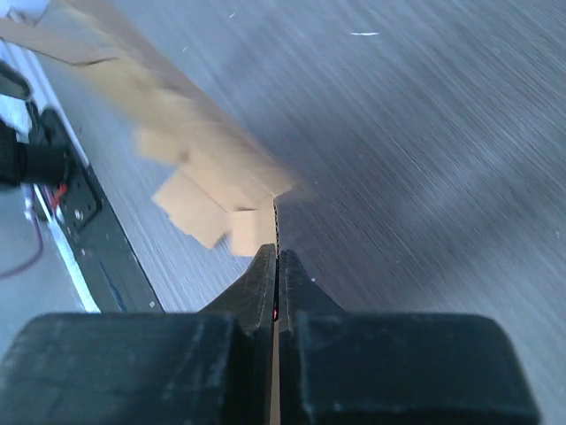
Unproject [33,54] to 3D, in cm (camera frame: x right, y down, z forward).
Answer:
(-40.5, -25.4, 55.2)

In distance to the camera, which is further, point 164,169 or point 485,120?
point 164,169

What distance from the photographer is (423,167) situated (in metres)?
0.299

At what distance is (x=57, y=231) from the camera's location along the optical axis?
0.524m

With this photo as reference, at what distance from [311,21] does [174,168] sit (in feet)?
0.739

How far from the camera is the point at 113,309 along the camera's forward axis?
46.5 cm

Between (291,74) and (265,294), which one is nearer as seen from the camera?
(265,294)

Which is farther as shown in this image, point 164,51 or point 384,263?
point 164,51

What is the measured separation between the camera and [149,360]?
32 mm

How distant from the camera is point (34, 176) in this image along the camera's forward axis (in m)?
0.459

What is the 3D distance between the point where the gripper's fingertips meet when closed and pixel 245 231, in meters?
0.227

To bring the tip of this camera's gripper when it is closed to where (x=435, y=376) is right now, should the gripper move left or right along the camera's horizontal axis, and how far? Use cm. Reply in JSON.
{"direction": "right", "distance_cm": 1.6}

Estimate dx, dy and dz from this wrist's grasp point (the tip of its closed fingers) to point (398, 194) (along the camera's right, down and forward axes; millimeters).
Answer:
(104, -34, 159)

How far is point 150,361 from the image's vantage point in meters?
0.032

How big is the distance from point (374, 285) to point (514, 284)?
10.9 cm

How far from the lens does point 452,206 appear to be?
0.289m

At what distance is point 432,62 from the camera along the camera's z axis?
11.62 inches

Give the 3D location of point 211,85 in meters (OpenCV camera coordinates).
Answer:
(-0.084, -0.146, 0.398)

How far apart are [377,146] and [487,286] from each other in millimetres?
149

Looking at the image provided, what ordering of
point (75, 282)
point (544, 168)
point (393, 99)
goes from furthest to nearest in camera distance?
point (75, 282) → point (393, 99) → point (544, 168)

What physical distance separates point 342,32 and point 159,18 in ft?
0.815

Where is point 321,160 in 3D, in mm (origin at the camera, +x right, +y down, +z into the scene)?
(36, -50, 340)

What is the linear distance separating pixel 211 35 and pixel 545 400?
0.468 metres

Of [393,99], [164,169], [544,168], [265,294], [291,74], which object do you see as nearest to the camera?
[265,294]

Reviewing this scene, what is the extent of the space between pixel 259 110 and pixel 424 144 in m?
0.172

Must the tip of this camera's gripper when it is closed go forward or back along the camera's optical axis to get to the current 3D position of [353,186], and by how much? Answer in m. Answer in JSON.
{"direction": "forward", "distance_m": 0.176}

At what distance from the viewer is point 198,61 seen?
40.7 centimetres
